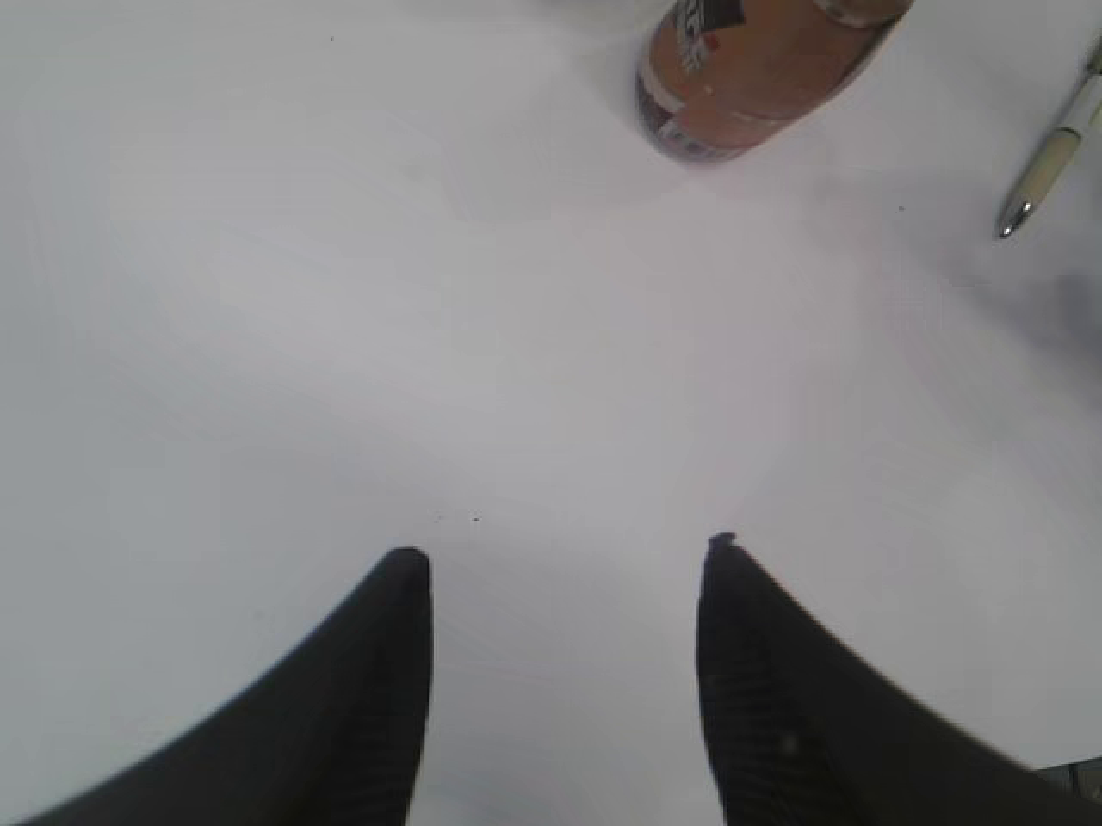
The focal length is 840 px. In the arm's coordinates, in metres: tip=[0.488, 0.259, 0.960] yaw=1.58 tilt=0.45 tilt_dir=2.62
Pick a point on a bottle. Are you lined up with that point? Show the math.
Bottle: pixel (732, 69)
Where the gripper would land: (435, 479)
Offset right in the picture ≈ 0.079 m
Offset up in the picture ≈ 0.128 m
Picture right, in the arm's axes = (cos(yaw), sin(yaw)) = (cos(1.58), sin(1.58)) = (-0.009, 1.000)
Picture up, in the arm's axes = (-sin(yaw), cos(yaw)) = (-1.000, -0.009)
Move = offset right * picture right + offset up * picture up = 0.079 * (-0.009, 1.000) + 0.128 * (-1.000, -0.009) = (-0.129, 0.078) m
Target = tip + move = (0.488, 0.259) + (-0.129, 0.078) = (0.359, 0.337) m
Length of the move = sqrt((-0.129)^2 + 0.078^2) = 0.151 m
Lined up (within 0.02 m)? 0.151 >= 0.02, so no
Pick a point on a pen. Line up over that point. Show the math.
Pen: pixel (1085, 112)
Where the gripper would land: (435, 479)
Offset right in the picture ≈ 0.272 m
Offset up in the picture ≈ 0.154 m
Picture right, in the arm's axes = (cos(yaw), sin(yaw)) = (cos(1.58), sin(1.58)) = (-0.009, 1.000)
Picture up, in the arm's axes = (-sin(yaw), cos(yaw)) = (-1.000, -0.009)
Move = offset right * picture right + offset up * picture up = 0.272 * (-0.009, 1.000) + 0.154 * (-1.000, -0.009) = (-0.156, 0.271) m
Target = tip + move = (0.488, 0.259) + (-0.156, 0.271) = (0.332, 0.530) m
Length of the move = sqrt((-0.156)^2 + 0.271^2) = 0.313 m
Lined up to begin with (within 0.02 m)? 0.313 >= 0.02, so no
